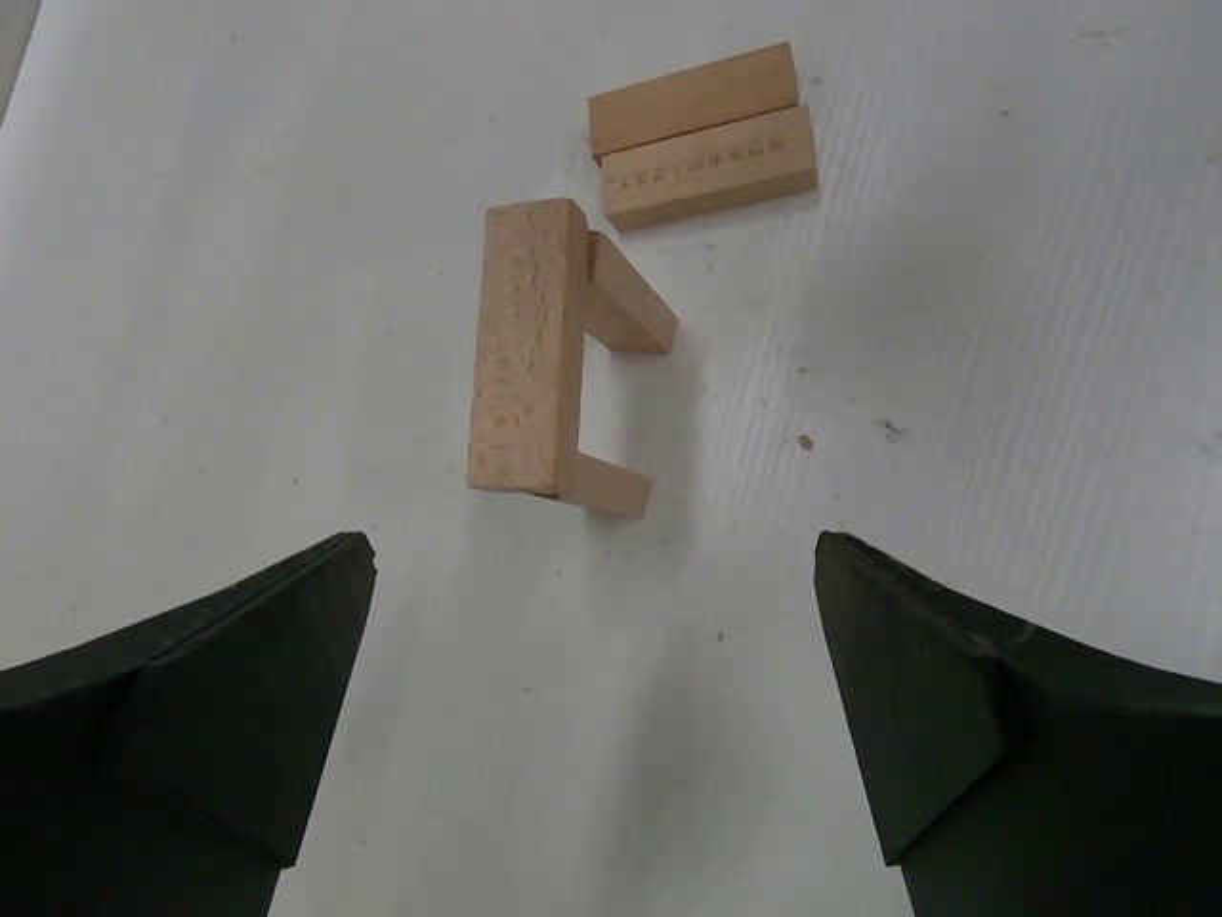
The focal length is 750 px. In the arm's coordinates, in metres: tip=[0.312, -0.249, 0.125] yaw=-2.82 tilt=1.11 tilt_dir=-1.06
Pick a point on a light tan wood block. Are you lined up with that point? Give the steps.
Light tan wood block: at (753, 161)
Going straight down, the gripper lands at: (721, 573)
Offset right in the picture ≈ 0.020 m
Offset up in the picture ≈ 0.137 m
Picture right, in the arm's axes = (cos(yaw), sin(yaw)) = (cos(-2.82), sin(-2.82)) = (-0.949, -0.316)
Picture up, in the arm's axes = (-sin(yaw), cos(yaw)) = (0.316, -0.949)
Move = offset right · picture right + offset up · picture up = 0.020 · (-0.949, -0.316) + 0.137 · (0.316, -0.949) = (0.024, -0.136) m
Goal = tip + move = (0.312, -0.249) + (0.024, -0.136) = (0.336, -0.385) m
Length of the move = √(0.024² + (-0.136)²) = 0.138 m
Lined up (within 0.02 m)? 0.138 ≥ 0.02, so no
